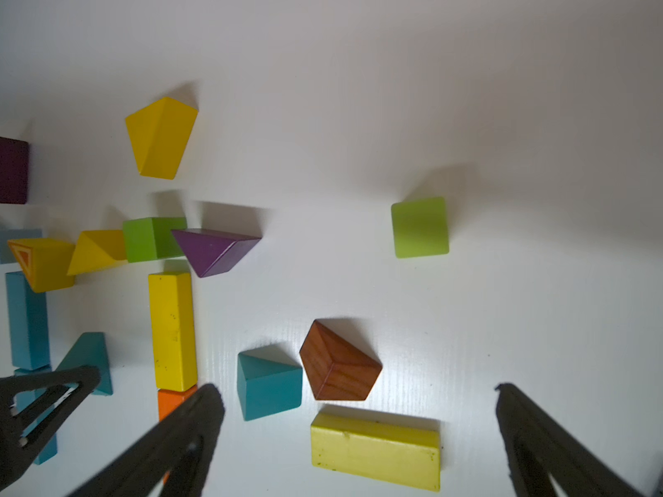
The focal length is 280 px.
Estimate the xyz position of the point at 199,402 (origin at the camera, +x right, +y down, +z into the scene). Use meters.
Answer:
(-0.040, 0.044, 0.090)

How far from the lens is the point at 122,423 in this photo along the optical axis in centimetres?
28.5

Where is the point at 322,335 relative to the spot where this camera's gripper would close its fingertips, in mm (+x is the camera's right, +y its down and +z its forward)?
(-14, 8, 104)

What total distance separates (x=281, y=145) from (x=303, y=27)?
0.08 meters

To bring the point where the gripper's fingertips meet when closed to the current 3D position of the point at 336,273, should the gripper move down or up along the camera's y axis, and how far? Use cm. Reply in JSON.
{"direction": "up", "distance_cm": 3.2}

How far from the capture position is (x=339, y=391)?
19.0 cm

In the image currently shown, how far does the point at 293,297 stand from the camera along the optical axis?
8.54 inches

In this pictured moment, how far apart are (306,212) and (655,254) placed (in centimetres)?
21.3

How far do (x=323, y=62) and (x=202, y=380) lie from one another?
0.26m

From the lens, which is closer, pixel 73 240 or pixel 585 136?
pixel 585 136

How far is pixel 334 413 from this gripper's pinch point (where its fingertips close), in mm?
137

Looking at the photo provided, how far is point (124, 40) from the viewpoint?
24.9 cm

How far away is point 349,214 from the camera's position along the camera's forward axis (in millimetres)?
197

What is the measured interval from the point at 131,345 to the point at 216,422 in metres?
0.23

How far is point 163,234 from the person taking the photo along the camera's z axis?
0.731 feet

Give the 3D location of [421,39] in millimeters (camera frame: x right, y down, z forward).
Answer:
(59, -126, 174)

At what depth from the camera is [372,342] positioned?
0.20 metres

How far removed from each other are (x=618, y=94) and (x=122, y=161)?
14.32 inches

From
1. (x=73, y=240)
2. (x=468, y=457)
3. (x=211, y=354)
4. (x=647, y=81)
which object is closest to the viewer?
(x=647, y=81)

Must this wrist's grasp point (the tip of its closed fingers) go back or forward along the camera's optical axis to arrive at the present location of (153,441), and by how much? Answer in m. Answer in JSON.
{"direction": "back", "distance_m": 0.021}

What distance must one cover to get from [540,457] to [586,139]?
164 millimetres

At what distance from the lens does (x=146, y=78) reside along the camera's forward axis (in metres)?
0.24

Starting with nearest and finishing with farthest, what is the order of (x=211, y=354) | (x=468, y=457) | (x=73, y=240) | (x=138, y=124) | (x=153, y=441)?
(x=153, y=441)
(x=468, y=457)
(x=138, y=124)
(x=211, y=354)
(x=73, y=240)

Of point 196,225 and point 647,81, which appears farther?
point 196,225

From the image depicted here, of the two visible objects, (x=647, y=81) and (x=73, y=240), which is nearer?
(x=647, y=81)

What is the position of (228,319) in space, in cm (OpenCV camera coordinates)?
(-8.3, 5.5, 23.8)

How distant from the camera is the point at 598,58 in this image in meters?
0.14
